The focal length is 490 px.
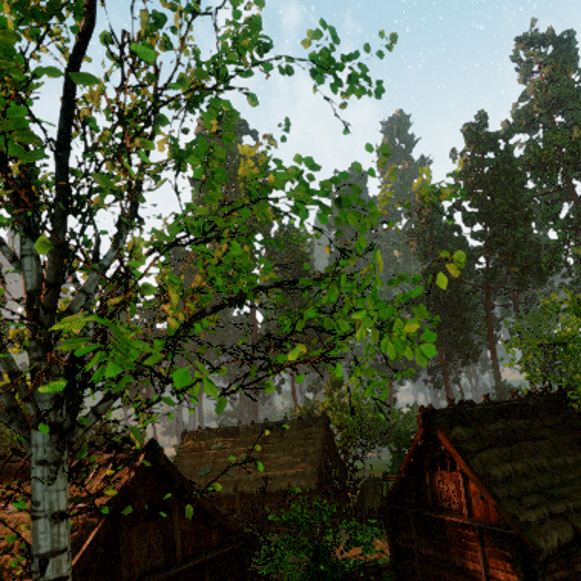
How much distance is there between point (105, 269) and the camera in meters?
9.61

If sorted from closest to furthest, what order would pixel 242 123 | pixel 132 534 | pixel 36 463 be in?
1. pixel 36 463
2. pixel 132 534
3. pixel 242 123

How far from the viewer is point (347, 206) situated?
570 cm

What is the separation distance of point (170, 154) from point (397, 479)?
1689 centimetres

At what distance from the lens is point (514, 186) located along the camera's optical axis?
206ft

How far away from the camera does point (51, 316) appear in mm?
8074

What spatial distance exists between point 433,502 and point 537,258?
5463 centimetres

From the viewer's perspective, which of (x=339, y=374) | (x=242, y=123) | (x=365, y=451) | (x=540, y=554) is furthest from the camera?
(x=242, y=123)

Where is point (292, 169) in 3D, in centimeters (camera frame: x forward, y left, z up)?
(562, -5, 127)

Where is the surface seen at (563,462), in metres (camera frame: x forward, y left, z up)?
(17.38, -10.60, -6.65)

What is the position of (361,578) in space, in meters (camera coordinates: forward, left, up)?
(20.32, -3.19, -13.04)

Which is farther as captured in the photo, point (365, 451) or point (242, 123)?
point (242, 123)

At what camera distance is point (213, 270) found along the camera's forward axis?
7.19 metres

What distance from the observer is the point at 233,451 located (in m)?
37.6

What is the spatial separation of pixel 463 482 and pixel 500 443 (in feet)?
7.09

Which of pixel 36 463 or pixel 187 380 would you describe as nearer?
pixel 187 380

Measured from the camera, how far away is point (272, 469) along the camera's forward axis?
34887mm

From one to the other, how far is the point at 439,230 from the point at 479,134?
1343 centimetres

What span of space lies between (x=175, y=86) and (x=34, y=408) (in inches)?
218

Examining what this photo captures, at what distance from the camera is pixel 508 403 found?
19.9 metres

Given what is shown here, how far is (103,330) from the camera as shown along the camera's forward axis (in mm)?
5231

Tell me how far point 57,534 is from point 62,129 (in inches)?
241

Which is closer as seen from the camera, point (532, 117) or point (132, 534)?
point (132, 534)
